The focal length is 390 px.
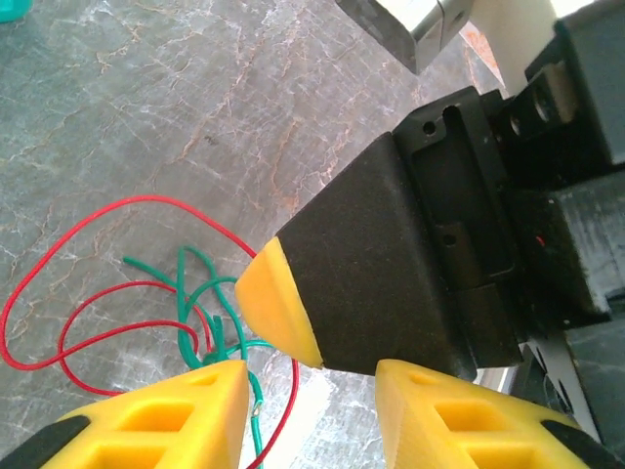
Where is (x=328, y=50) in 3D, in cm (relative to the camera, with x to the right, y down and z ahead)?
(1.8, -15.5, 32.1)

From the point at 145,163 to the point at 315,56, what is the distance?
0.17 m

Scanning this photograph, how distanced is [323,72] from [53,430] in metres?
0.30

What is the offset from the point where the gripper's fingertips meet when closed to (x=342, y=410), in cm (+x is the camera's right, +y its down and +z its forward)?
(1.9, 6.6, 12.6)

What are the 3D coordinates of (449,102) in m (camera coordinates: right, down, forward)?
(0.031, -0.029, 0.083)

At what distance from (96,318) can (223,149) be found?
120 millimetres

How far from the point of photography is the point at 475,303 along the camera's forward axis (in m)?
0.09

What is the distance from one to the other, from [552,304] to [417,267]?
2.6cm

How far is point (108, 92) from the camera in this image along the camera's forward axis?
0.712 ft

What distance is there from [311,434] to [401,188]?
0.558 ft

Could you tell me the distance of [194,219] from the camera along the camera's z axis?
216 mm

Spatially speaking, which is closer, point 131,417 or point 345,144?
point 131,417

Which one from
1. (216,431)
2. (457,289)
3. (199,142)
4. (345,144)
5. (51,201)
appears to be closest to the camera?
(216,431)

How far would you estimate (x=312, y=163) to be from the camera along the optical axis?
27.0 centimetres

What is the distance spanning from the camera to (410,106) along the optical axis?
0.35 metres

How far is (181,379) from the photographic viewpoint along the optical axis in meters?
0.08

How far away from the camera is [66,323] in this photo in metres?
0.17

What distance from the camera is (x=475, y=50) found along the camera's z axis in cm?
44.6

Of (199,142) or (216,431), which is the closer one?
(216,431)

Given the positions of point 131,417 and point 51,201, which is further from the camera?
point 51,201

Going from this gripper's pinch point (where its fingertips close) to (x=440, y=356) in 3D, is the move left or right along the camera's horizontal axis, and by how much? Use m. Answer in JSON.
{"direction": "right", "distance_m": 0.028}

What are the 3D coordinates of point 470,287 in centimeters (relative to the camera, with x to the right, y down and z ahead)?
(3.7, 1.2, 8.7)

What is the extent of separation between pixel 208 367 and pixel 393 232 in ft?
0.17

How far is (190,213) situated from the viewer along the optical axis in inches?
8.51

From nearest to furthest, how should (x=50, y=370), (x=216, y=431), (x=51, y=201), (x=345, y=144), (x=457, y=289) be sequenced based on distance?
(x=216, y=431) < (x=457, y=289) < (x=50, y=370) < (x=51, y=201) < (x=345, y=144)

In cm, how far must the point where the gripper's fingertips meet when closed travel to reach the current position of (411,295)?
3.2

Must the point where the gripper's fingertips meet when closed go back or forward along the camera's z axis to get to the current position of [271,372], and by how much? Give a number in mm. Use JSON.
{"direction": "forward", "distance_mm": 114}
